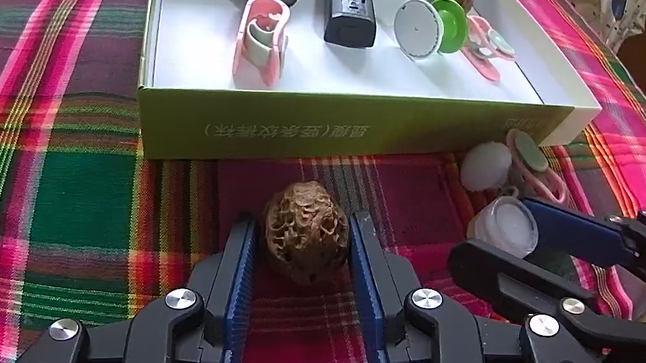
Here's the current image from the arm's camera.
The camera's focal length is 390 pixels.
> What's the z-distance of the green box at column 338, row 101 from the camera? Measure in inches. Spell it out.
five inches
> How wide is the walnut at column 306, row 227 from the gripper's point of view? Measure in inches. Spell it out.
one inch
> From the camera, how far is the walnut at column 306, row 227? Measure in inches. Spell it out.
four inches
